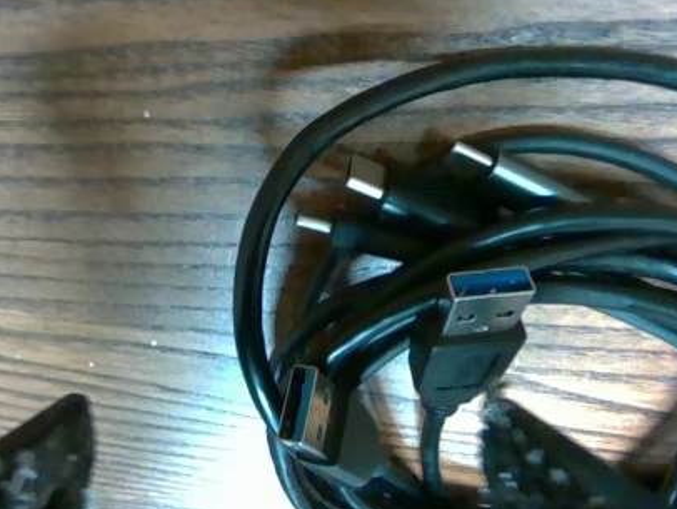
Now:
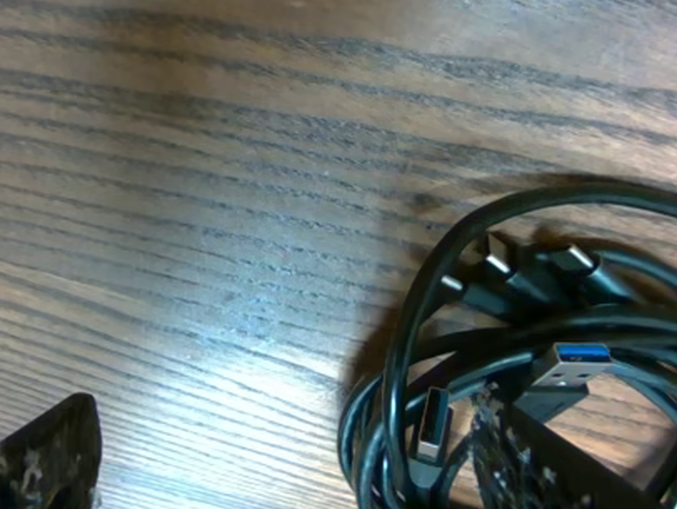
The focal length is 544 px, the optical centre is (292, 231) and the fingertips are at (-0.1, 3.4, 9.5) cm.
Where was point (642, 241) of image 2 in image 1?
[577, 111]
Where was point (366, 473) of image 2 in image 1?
[287, 476]
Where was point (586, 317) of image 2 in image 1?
[494, 235]
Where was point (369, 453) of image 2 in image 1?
[280, 452]
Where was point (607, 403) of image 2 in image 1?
[604, 333]
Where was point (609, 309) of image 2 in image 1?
[527, 217]
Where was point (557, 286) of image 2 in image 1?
[464, 201]
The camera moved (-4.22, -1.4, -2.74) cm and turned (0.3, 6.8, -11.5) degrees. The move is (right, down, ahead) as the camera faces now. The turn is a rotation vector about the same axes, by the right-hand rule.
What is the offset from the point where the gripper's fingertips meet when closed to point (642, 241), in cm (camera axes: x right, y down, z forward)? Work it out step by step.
In image 1: (577, 111)
Lens distortion: small
Without the rotation = (577, 111) rotated by (-0.3, -6.8, 11.5) degrees = (516, 170)
Shift in x = 516 − 642 = -126 px
Pixels from centre = 516 − 292 = 224 px
Depth = (focal length × move right − pixels from centre × move ahead) / shift = (544 × (-4.22) − 224 × (-2.74)) / (-126) = (-2295.68 − (-613.76)) / (-126) = -1681.92 / (-126) = 13.3 cm
Right of the camera = (x − centre x) × depth / focal length = (642 − 292) × 13.3 / 544 = 8.6 cm
Down from the camera = (y − centre y) × depth / focal length = (241 − 231) × 13.3 / 544 = 0.2 cm
Offset = (right, down, depth) − fingertips = (8.6, 0.2, 13.3) − (-0.1, 3.4, 9.5) = (8.7, -3.2, 3.8) cm
Would closing now pinch that exact spot? no
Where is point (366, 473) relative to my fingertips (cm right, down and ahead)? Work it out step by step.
In image 1: (287, 476)
Lens distortion: small
Without the rotation = (287, 476) rotated by (-0.3, -6.8, 11.5) degrees = (172, 470)
Shift in x = 172 − 366 = -194 px
Pixels from centre = 172 − 292 = -120 px
Depth = (focal length × move right − pixels from centre × move ahead) / shift = (544 × (-4.22) − (-120) × (-2.74)) / (-194) = (-2295.68 − 328.8) / (-194) = -2624.48 / (-194) = 13.5 cm
Right of the camera = (x − centre x) × depth / focal length = (366 − 292) × 13.5 / 544 = 1.8 cm
Down from the camera = (y − centre y) × depth / focal length = (473 − 231) × 13.5 / 544 = 6.0 cm
Offset = (right, down, depth) − fingertips = (1.8, 6.0, 13.5) − (-0.1, 3.4, 9.5) = (1.9, 2.6, 4.0) cm
Would closing now pinch that exact spot? no
